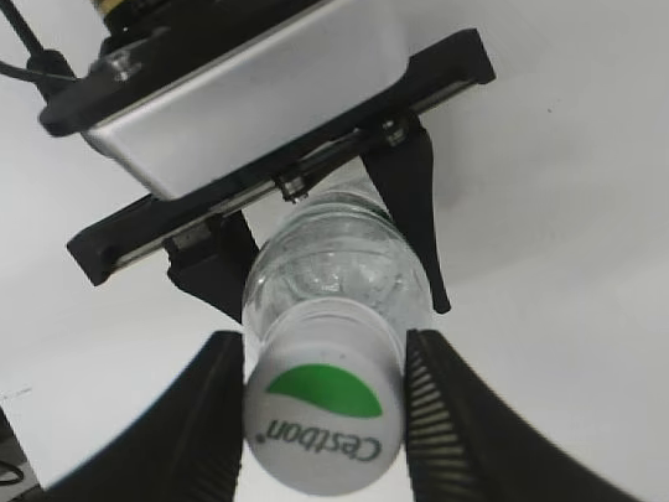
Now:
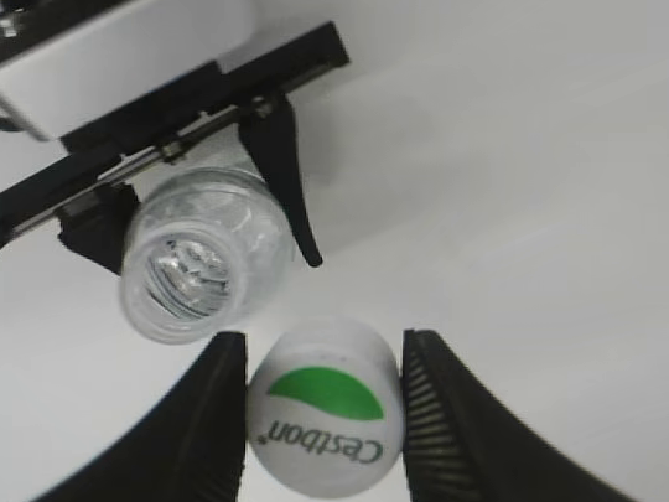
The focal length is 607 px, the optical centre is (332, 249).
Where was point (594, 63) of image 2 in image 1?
out of view
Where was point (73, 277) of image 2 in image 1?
[180, 302]
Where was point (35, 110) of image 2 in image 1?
[155, 168]
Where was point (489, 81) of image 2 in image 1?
[657, 87]
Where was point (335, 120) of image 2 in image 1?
[466, 135]
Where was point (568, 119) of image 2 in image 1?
out of view
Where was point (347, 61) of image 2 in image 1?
[492, 77]
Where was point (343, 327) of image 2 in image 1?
moved
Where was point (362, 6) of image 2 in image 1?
[504, 3]
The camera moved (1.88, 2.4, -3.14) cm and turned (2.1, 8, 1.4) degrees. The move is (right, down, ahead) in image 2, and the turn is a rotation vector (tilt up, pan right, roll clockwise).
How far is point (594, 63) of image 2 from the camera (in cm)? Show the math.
Match in image 1: out of view, so can't triangulate
Depth ≈ 31.5 cm
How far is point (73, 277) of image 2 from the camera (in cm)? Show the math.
Match in image 1: (180, 302)
Lens distortion: small
Corrected for the turn = (180, 302) rotated by (-2.1, -8, -1.4) degrees = (87, 333)
Parallax in y = 333 − 277 = 56 px
Pixels from centre = 333 − 249 = 84 px
Depth = (focal length × move down − pixels from centre × move ahead) / parallax = (607 × 2.4 − 84 × (-3.14)) / 56 = (1456.8 − (-263.76)) / 56 = 1720.56 / 56 = 30.7 cm
